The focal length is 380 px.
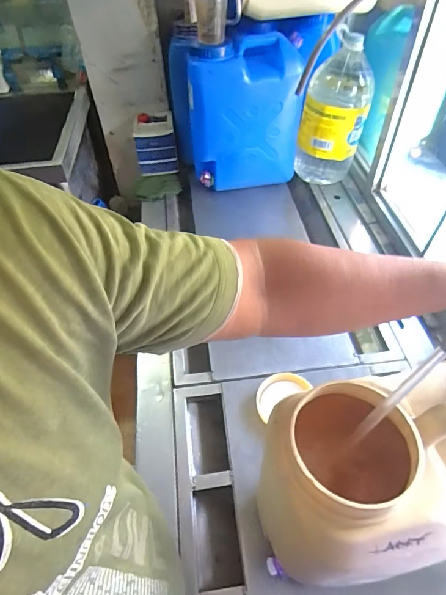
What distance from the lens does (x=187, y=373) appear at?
0.845 m

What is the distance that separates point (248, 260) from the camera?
0.334 meters

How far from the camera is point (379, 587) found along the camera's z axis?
2.010ft

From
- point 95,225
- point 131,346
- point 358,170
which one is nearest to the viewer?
point 95,225

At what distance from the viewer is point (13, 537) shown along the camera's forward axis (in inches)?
7.66

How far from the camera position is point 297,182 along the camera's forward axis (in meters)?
1.296

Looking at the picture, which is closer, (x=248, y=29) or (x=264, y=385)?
(x=264, y=385)

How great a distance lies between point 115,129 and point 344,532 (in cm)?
136.6

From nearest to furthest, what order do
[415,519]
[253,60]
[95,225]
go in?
[95,225]
[415,519]
[253,60]

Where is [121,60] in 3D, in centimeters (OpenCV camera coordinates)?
(-31.3, -73.3, 118.4)

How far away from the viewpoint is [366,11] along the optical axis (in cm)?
112.7

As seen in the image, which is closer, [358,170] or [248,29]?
[248,29]

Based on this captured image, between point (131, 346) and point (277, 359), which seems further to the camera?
point (277, 359)

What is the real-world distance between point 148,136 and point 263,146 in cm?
38.5

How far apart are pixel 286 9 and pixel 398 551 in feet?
4.132

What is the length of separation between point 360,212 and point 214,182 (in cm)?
48.4

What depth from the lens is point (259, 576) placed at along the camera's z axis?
0.625m

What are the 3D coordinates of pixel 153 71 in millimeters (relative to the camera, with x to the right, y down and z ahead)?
(-223, -727, 1231)

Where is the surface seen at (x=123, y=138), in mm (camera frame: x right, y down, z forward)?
(-352, -565, 1357)

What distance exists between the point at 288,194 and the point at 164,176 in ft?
1.475

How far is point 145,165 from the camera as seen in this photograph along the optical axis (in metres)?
1.331

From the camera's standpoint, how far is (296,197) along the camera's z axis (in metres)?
1.317

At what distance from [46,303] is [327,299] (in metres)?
0.239
